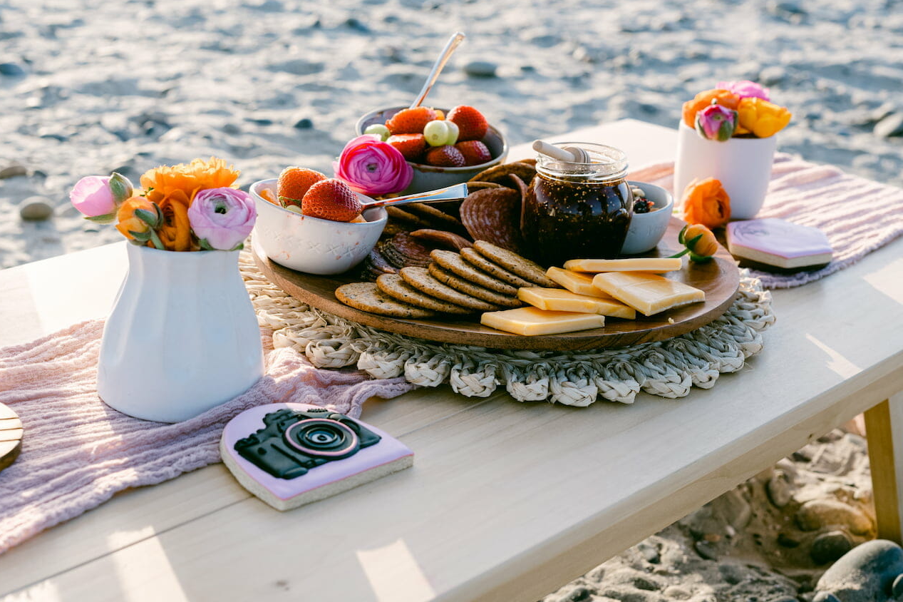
How big is the sliced cheese at 539,321 along its longest side, in mm?
79
How big is the small white bowl at 313,235 along its longest side, in mm?
84
How big is the white ceramic bowl at 440,173 along its longest side, in mm?
114
For the white ceramic vase at 177,336, is its width over 60 millimeters?
yes
For the log: distance between the woven raffia placemat at 519,367 and the small white bowl at 313,235, in mm?
167
Tell me the distance from the viewpoint to the white ceramic bowl at 440,173. Measure in mm.
1128
Measure the sliced cheese at 539,321 to the white ceramic vase at 177,336, straight line. Measure in mm.
234
